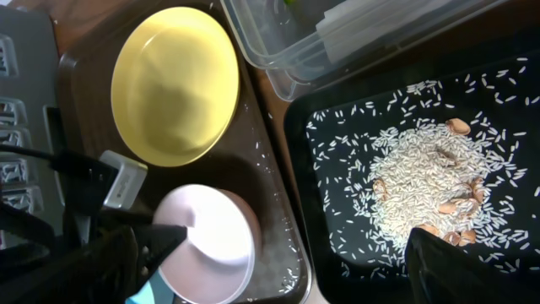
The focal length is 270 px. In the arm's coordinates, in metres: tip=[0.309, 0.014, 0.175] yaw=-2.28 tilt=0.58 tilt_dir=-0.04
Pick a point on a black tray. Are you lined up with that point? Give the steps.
Black tray: pixel (492, 56)
Spot straight below the gripper: (339, 191)
Offset right in the image ≈ 0.118 m
Offset up in the image ≈ 0.114 m
Image right, in the arm's axes = (cos(yaw), sin(yaw)) = (cos(-2.28), sin(-2.28)) = (-0.651, -0.759)
Image up, in the arm's axes = (-sin(yaw), cos(yaw)) = (0.759, -0.651)
Move = offset right · image right + offset up · image up = 0.118 · (-0.651, -0.759) + 0.114 · (0.759, -0.651) = (0.010, -0.164) m
Target = tip + move = (0.309, 0.014) + (0.010, -0.164) = (0.319, -0.150) m
Distance to move = √(0.010² + (-0.164)²) = 0.164 m
Lined up (within 0.02 m)? 0.164 ≥ 0.02, so no
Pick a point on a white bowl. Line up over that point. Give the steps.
White bowl: pixel (207, 268)
Spot straight below the gripper: (339, 191)
Offset right in the image ≈ -0.143 m
Offset up in the image ≈ -0.094 m
Image right, in the arm's axes = (cos(yaw), sin(yaw)) = (cos(-2.28), sin(-2.28)) = (-0.651, -0.759)
Image up, in the arm's axes = (-sin(yaw), cos(yaw)) = (0.759, -0.651)
Move = offset right · image right + offset up · image up = -0.143 · (-0.651, -0.759) + (-0.094) · (0.759, -0.651) = (0.022, 0.170) m
Target = tip + move = (0.309, 0.014) + (0.022, 0.170) = (0.331, 0.184) m
Distance to move = √(0.022² + 0.170²) = 0.171 m
Lined up to begin with (within 0.02 m)? 0.171 ≥ 0.02, so no
